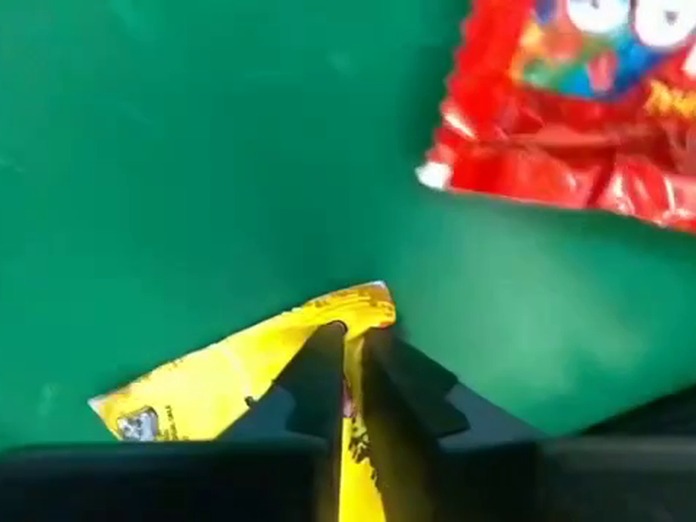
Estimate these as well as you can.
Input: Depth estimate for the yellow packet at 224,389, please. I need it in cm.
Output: 10.4
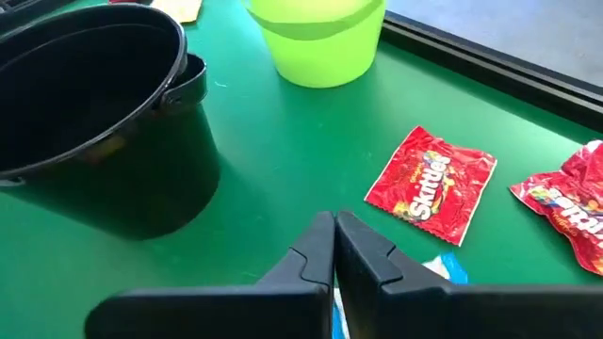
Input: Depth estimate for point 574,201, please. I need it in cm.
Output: 20.3
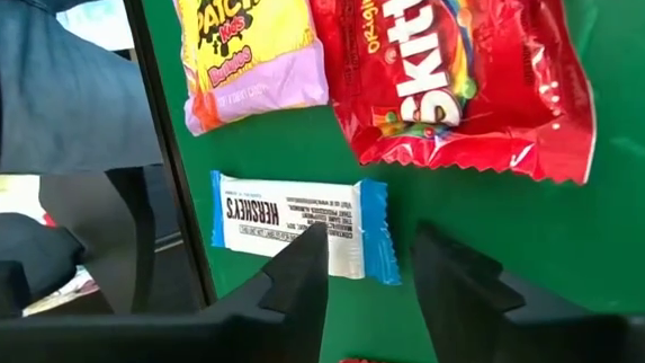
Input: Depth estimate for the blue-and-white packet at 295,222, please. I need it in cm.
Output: 13.3
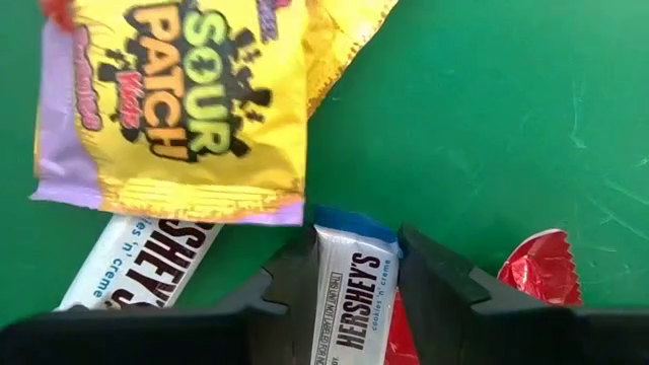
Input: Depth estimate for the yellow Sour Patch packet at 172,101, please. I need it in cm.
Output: 7.1
